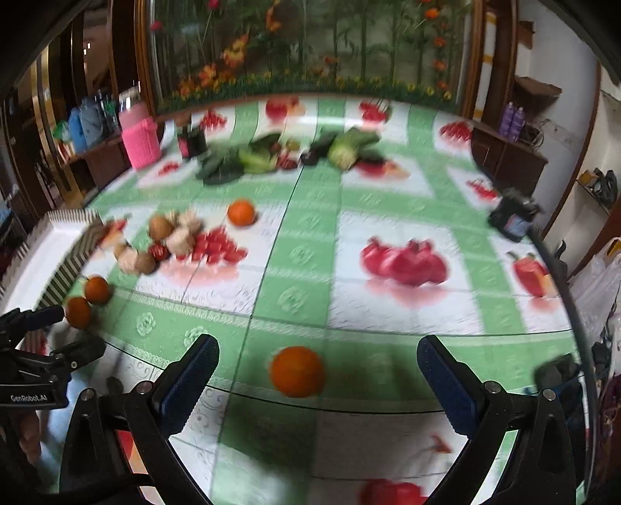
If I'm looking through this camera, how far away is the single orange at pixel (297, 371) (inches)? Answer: Depth: 4.9 inches.
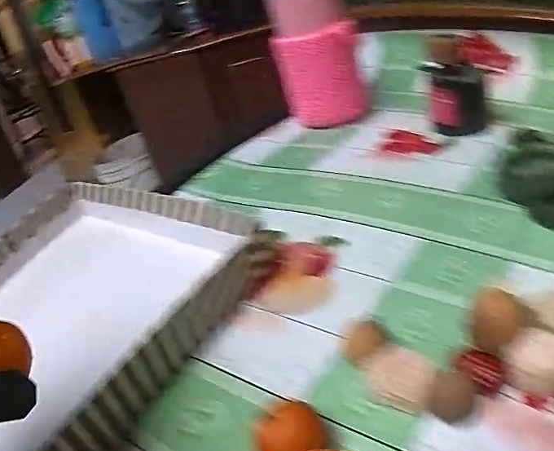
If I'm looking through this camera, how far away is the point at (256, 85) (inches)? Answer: Depth: 60.2 inches.
